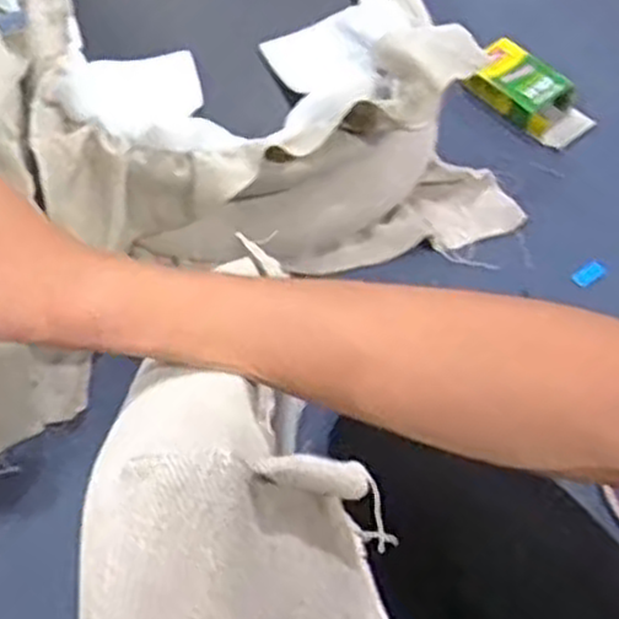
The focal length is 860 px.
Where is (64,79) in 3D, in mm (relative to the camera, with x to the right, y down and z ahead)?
(-257, -240, 855)

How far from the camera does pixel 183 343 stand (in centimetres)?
34.4

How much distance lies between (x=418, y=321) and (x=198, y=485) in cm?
13.9

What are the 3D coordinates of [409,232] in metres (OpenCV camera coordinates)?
(0.106, -0.084, 0.938)

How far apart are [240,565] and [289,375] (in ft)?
0.348

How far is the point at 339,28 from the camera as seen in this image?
909mm

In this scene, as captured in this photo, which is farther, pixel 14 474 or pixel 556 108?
pixel 556 108

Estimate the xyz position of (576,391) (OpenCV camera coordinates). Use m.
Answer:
(0.104, 0.030, 0.360)

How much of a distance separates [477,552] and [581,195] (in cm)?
52.4

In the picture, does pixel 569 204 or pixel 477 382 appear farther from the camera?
pixel 569 204

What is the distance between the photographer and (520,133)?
1.037 metres

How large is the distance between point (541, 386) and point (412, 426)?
54 millimetres

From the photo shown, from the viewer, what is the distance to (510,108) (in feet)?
3.406

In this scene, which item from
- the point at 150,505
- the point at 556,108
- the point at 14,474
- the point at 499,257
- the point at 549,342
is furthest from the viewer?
the point at 556,108

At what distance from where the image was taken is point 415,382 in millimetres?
359

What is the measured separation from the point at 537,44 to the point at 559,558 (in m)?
0.778

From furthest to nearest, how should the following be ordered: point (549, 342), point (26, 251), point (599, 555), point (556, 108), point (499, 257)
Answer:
point (556, 108) → point (499, 257) → point (599, 555) → point (549, 342) → point (26, 251)

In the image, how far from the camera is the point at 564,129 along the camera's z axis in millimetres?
1038

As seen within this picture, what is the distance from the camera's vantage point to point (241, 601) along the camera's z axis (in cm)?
25.9

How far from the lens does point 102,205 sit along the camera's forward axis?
0.836 m

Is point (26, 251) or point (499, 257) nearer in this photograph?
point (26, 251)

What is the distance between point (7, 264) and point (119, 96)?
0.549 m

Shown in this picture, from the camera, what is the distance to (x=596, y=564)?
630mm
